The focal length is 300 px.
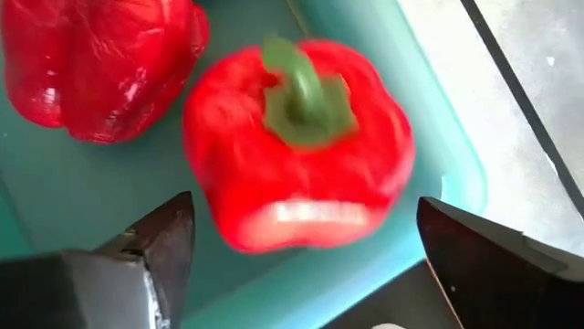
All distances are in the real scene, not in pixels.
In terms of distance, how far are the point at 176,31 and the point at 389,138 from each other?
0.086 m

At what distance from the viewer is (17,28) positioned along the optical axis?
104 millimetres

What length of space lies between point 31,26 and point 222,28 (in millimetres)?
84

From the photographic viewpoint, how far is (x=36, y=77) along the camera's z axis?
4.32 inches

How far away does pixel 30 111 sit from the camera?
0.375 ft

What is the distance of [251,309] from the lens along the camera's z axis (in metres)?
0.145

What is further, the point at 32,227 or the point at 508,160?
the point at 508,160

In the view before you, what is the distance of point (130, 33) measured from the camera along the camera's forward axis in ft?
0.336

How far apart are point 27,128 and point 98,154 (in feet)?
0.104

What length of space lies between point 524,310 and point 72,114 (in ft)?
0.508

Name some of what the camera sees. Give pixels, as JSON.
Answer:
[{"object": "bright red bell pepper", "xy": [297, 145]}]

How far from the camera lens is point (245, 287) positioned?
5.75 inches

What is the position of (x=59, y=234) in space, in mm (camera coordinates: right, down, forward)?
(-106, 31, 133)

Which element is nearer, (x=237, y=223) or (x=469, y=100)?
(x=237, y=223)

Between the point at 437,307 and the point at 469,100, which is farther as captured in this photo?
the point at 469,100

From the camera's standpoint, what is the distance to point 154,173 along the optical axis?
14.5 centimetres

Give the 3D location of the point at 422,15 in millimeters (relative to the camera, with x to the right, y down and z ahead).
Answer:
(88, -104, 202)

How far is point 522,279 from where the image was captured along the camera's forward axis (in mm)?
62
